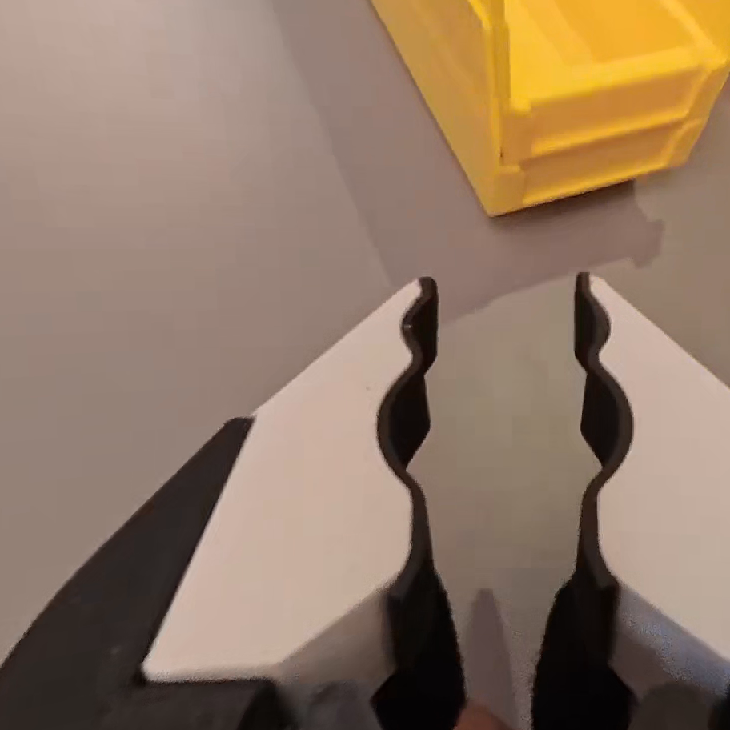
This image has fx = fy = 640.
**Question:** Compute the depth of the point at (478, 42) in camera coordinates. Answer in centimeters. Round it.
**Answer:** 21 cm

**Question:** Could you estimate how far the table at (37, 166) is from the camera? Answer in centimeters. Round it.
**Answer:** 32 cm

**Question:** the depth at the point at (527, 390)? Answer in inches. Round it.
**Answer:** 10 in

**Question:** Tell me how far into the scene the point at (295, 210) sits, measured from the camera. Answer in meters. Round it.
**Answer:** 0.30 m

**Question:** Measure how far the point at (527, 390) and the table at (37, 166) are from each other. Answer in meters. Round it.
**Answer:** 0.24 m

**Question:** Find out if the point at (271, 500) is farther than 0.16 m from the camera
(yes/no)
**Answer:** no

